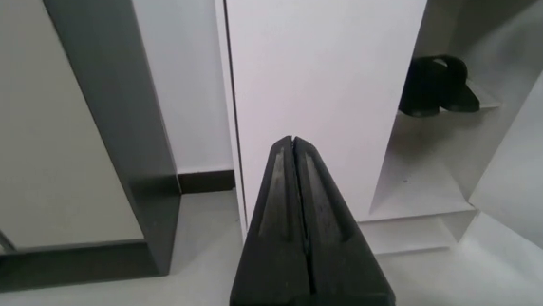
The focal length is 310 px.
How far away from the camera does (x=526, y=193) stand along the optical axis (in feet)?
1.76

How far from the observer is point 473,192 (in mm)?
629

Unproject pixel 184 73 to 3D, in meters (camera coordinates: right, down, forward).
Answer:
(-0.183, -0.166, 0.661)

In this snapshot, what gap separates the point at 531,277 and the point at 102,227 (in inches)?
34.13

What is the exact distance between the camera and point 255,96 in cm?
41.9

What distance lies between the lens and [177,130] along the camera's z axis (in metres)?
0.74

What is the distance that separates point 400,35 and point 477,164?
0.37 m

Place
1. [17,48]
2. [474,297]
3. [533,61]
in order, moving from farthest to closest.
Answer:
[474,297] > [533,61] > [17,48]

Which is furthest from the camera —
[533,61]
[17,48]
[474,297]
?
[474,297]

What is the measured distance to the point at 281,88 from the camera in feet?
1.37

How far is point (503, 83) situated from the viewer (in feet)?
1.79

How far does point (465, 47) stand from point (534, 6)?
5.82 inches

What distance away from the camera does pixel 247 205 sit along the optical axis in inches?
21.24

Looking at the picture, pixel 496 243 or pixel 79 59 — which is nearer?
pixel 79 59

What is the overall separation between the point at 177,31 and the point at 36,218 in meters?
0.42

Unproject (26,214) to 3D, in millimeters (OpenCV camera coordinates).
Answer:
(-409, 102, 511)

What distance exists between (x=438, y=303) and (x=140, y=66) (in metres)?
0.74

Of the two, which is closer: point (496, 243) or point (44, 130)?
point (44, 130)

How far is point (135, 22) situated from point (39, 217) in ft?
1.24

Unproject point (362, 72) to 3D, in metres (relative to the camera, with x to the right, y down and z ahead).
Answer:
(0.119, -0.105, 0.418)

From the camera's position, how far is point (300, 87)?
0.42 m

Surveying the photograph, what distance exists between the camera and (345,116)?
458 millimetres
